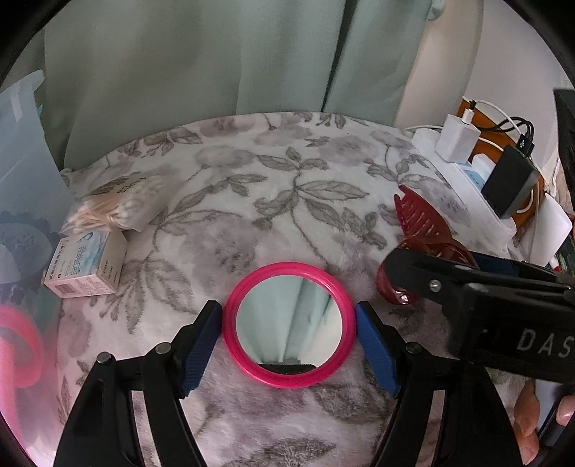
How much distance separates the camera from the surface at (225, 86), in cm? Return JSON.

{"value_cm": 19.5}

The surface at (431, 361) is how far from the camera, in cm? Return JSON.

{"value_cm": 6.1}

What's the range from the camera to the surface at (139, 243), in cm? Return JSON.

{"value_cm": 14.2}

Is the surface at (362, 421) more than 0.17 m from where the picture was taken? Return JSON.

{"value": false}

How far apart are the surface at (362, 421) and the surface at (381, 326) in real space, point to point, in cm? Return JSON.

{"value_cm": 5.7}

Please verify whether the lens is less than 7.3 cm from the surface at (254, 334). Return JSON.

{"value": false}

